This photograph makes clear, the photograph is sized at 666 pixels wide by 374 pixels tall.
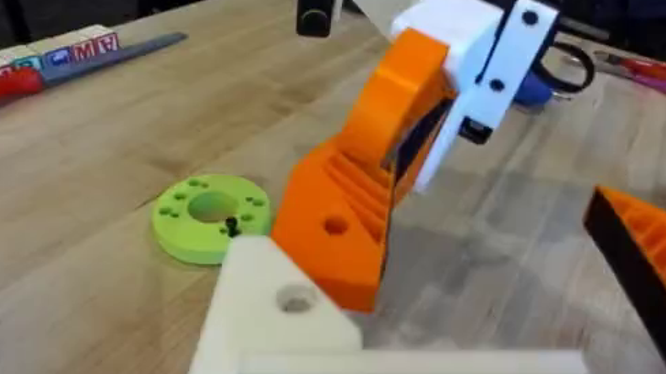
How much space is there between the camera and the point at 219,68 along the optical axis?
61.6cm

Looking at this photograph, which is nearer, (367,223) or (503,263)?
(367,223)

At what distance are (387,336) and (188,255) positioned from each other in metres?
0.151

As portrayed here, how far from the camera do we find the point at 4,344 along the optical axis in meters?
0.309

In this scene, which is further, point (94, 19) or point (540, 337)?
point (94, 19)

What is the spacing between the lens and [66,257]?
365mm

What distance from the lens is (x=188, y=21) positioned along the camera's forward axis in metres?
0.726

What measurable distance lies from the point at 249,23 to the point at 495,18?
0.591 meters

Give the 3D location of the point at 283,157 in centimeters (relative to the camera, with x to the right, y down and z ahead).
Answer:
(-4.7, -2.9, 48.3)

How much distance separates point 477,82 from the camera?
24.8 centimetres

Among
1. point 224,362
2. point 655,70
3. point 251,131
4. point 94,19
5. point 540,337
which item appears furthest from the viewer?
point 94,19

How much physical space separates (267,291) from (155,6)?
10.011ft

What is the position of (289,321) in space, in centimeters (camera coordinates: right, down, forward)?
(-0.9, 2.8, 10.6)

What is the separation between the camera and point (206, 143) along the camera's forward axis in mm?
491

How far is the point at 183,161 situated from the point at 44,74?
209mm

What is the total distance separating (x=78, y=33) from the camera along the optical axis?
0.592 meters

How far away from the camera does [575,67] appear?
72.8cm

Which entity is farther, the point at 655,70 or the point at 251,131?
the point at 655,70

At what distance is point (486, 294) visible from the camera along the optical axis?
368 millimetres

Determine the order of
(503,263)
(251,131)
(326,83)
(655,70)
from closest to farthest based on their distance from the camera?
(503,263), (251,131), (326,83), (655,70)

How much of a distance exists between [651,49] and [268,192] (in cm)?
164.2

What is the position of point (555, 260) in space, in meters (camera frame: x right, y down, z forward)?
(0.184, 0.061, 0.402)

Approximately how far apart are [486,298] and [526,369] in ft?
0.976
